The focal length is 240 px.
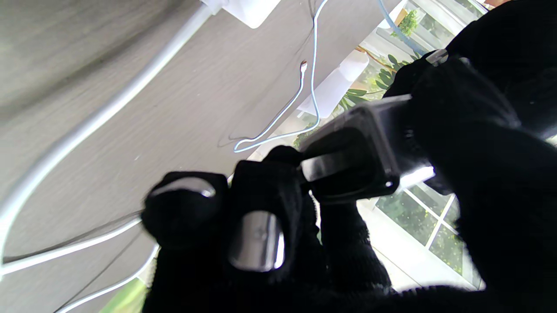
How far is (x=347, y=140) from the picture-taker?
0.303ft

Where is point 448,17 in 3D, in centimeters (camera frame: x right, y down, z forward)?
(54.1, -45.5, 77.6)

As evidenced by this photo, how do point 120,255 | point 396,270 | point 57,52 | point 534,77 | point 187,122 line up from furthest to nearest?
point 396,270, point 120,255, point 187,122, point 534,77, point 57,52

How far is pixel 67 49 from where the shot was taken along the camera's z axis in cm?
10.5

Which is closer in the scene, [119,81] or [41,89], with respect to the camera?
[41,89]

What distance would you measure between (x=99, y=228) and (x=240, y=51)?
216mm

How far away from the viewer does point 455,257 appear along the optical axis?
1.944 feet

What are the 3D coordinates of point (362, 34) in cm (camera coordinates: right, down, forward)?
(20.3, -31.5, 62.1)

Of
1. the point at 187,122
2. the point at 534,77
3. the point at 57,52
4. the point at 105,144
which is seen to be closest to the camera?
the point at 57,52

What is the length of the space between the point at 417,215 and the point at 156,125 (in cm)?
63.3

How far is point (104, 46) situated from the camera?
118 millimetres

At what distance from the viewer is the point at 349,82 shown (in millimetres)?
659

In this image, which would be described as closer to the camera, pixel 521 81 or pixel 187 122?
pixel 521 81

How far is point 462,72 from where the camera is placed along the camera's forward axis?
2.61 inches

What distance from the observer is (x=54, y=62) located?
10.4 centimetres

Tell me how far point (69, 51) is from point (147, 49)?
40 millimetres

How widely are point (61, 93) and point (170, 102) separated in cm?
7.8

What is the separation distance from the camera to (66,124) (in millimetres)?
129

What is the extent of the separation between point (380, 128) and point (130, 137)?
0.581 feet

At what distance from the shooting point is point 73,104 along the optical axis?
0.407 ft

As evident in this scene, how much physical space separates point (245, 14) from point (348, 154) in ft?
0.353

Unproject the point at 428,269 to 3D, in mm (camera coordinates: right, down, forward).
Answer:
(347, 278, 570)
